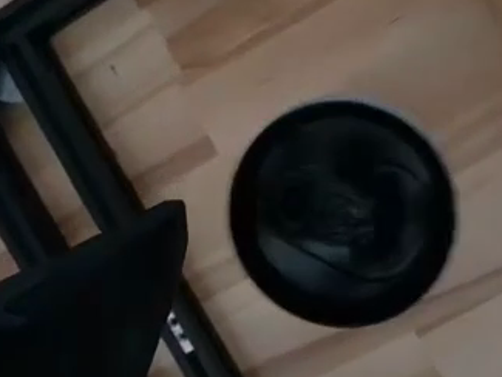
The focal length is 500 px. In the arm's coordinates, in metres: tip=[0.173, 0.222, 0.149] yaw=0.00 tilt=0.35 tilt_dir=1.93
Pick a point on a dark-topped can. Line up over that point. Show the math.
Dark-topped can: at (343, 213)
Where the gripper would land: (375, 220)
Error right in the picture ≈ -0.008 m
Error up in the picture ≈ 0.001 m
Picture right, in the arm's axes = (cos(yaw), sin(yaw)) = (cos(0.00), sin(0.00)) = (1.000, 0.000)
Picture up, in the arm's axes = (-sin(yaw), cos(yaw)) = (0.000, 1.000)
Move = error right · picture right + error up · picture up = -0.008 · (1.000, 0.000) + 0.001 · (0.000, 1.000) = (-0.008, 0.001) m
New position = tip + move = (0.173, 0.222) + (-0.008, 0.001) = (0.165, 0.223) m
Length of the move = √((-0.008)² + 0.001²) = 0.008 m
Lined up already (within 0.02 m)? 0.008 < 0.02, so yes
